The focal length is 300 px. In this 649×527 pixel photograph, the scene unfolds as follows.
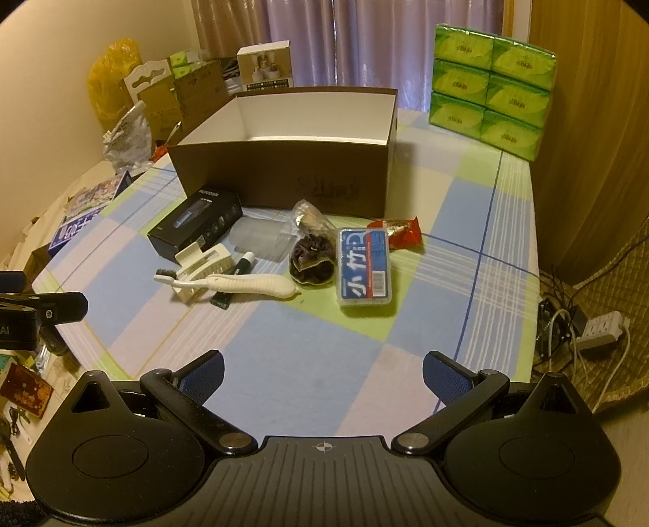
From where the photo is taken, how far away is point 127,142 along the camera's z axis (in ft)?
3.493

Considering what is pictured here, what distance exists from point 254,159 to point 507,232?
38.0cm

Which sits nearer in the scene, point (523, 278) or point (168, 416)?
point (168, 416)

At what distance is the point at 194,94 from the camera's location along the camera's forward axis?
1149mm

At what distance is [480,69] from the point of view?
1.455ft

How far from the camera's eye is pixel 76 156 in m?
1.237

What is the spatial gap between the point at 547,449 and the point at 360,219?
402mm

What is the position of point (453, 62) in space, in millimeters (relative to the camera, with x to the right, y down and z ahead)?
(273, -459, 474)

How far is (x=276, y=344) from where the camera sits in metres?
0.313

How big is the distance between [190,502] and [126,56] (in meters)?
1.941

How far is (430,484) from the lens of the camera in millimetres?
43

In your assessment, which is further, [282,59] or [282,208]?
[282,59]

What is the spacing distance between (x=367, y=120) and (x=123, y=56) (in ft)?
5.187

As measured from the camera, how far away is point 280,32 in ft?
4.209

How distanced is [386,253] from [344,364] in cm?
12.3

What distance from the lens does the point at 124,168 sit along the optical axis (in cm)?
108.1

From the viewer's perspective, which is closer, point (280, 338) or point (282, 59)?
point (280, 338)

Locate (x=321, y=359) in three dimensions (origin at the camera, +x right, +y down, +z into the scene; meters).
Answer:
(-0.002, 0.079, 0.299)

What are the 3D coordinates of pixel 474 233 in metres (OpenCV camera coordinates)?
(0.215, -0.067, 0.391)

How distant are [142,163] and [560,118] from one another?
59.33 inches

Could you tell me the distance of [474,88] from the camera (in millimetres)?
483

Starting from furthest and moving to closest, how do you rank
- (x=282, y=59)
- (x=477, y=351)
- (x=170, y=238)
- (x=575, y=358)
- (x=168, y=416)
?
(x=282, y=59) → (x=575, y=358) → (x=170, y=238) → (x=477, y=351) → (x=168, y=416)

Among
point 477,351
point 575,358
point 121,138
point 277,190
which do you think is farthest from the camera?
point 121,138
